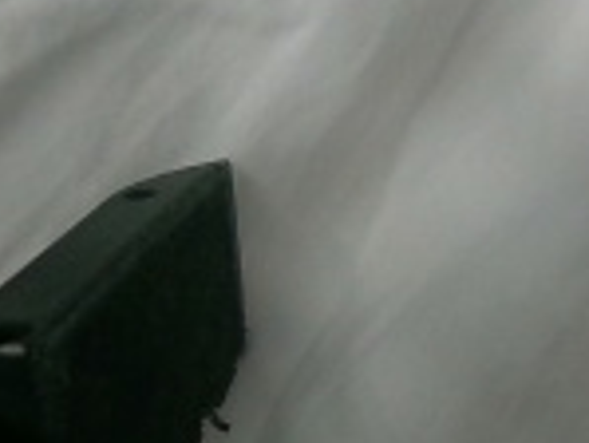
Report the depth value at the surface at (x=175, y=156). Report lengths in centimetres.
Roughly 14.1 cm
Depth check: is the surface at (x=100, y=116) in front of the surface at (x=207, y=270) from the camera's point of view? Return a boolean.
False
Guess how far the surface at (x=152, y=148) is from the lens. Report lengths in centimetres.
Roughly 14.2 cm
